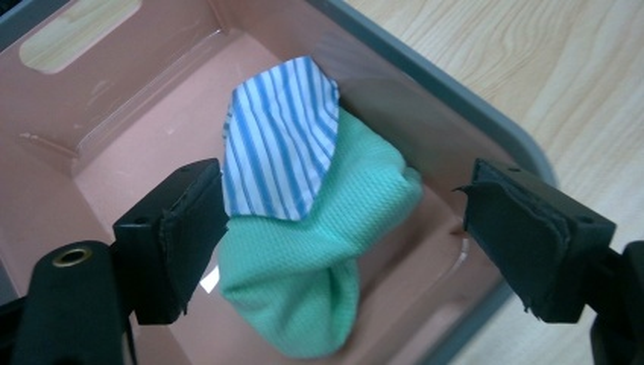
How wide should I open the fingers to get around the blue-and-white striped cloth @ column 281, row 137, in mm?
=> I'd estimate 58 mm.
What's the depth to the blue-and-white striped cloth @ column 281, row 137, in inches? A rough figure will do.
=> Estimated at 7 in.
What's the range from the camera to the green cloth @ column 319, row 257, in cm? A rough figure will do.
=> Its depth is about 15 cm.
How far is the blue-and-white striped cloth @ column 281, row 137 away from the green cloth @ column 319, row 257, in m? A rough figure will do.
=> I'd say 0.06 m.
